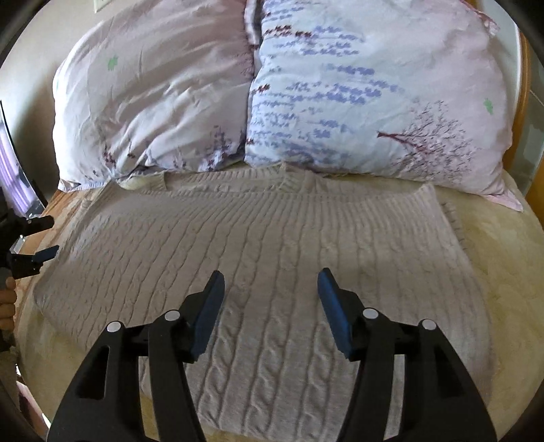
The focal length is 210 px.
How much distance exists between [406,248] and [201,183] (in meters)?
0.237

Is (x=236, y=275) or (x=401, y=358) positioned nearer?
(x=401, y=358)

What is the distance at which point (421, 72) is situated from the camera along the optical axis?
13.3 centimetres

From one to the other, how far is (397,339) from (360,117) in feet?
0.644

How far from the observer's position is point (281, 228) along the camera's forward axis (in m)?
0.171

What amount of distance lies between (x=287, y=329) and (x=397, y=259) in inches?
3.83

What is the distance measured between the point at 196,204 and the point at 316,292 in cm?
15.1

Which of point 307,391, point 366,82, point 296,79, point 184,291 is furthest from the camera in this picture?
point 296,79

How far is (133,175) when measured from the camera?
296 mm

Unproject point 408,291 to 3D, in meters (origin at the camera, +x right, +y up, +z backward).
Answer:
(0.095, -0.049, -0.117)

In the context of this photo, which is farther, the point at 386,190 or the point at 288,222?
the point at 386,190

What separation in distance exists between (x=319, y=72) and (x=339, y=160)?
9.9cm

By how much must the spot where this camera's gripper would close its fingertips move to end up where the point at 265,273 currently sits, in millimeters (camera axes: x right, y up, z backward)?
(-5, 1, -10)

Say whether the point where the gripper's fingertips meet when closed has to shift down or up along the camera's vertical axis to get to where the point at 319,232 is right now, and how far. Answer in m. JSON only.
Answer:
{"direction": "up", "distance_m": 0.027}

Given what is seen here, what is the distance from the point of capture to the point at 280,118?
0.207m

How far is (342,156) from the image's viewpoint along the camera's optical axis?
20.6cm

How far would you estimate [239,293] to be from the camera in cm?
12.9

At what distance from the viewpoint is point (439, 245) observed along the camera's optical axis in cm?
14.1

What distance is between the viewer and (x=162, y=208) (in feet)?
0.681

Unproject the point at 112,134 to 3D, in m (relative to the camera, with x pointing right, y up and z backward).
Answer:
(-0.254, 0.138, -0.240)

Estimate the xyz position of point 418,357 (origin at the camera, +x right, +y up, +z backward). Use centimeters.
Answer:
(5.2, -4.9, -4.9)

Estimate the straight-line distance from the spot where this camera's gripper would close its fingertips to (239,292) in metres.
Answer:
0.024

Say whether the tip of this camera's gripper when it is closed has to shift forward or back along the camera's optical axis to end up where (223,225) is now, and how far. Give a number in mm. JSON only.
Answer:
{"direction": "forward", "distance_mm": 49}

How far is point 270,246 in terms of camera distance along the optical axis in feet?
0.515

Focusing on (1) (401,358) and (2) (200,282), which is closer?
(1) (401,358)

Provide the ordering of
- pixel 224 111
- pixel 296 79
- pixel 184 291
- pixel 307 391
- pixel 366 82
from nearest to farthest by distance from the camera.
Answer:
pixel 307 391
pixel 184 291
pixel 366 82
pixel 296 79
pixel 224 111

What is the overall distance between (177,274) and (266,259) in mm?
67
